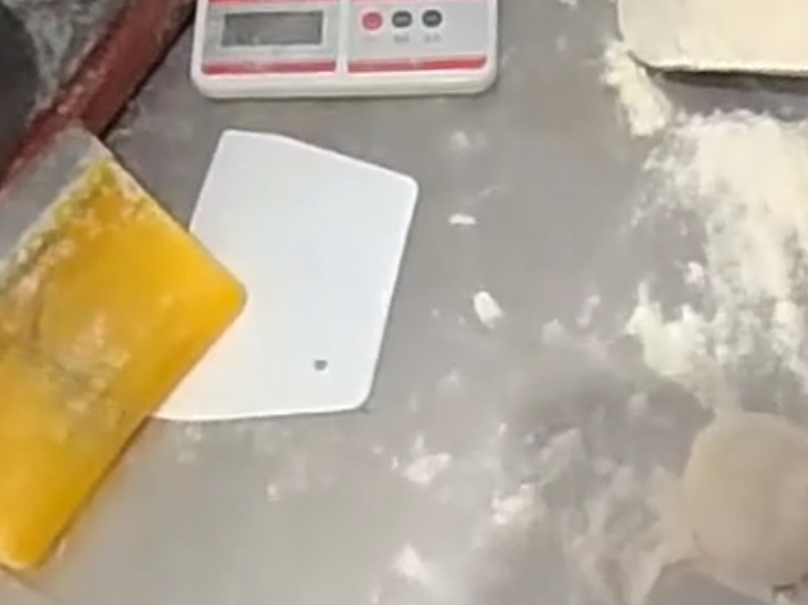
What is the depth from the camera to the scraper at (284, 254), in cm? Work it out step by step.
Edges: (299, 140), (230, 421)
True size across the view ≈ 13.3 cm
Size in pixels = √((299 - 230)² + (421 - 140)²) = 289 px
Focal length ≈ 1300 px
Depth = focal length × true size / size in pixels = 1300 × 13.3 / 289 = 59.8 cm
